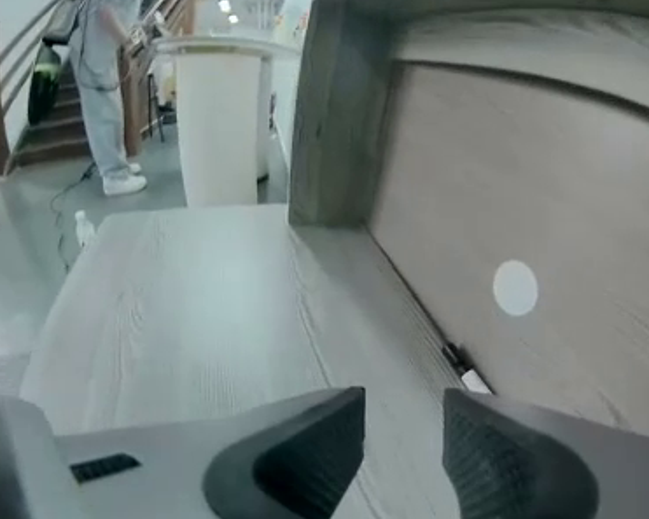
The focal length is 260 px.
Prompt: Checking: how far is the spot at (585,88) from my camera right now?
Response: I'd say 94 mm.

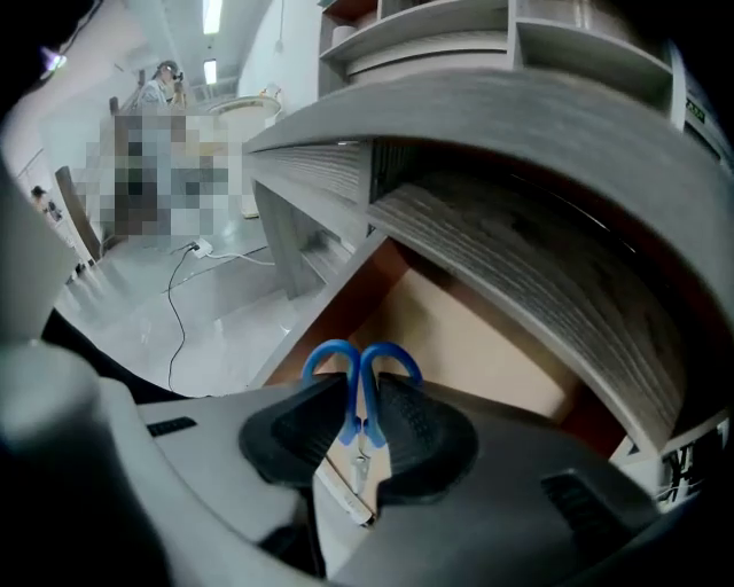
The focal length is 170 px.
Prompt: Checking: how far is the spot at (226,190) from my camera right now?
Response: I'd say 1492 mm.

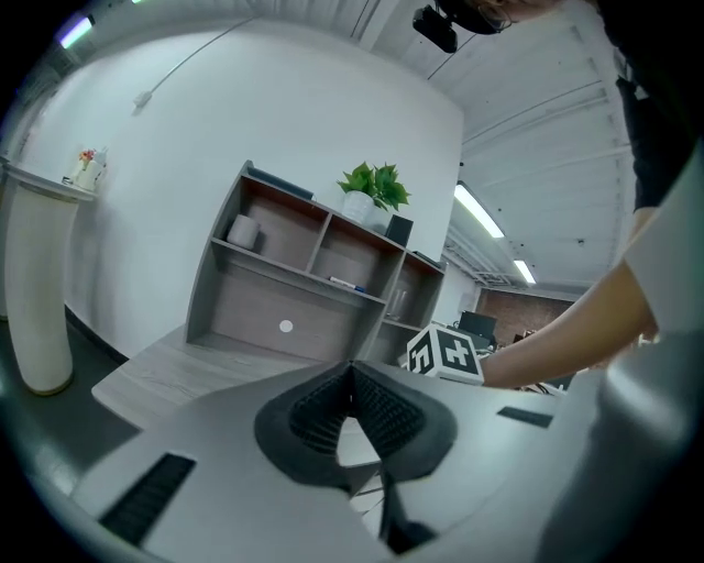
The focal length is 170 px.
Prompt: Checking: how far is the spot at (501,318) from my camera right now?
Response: I'd say 4008 mm.

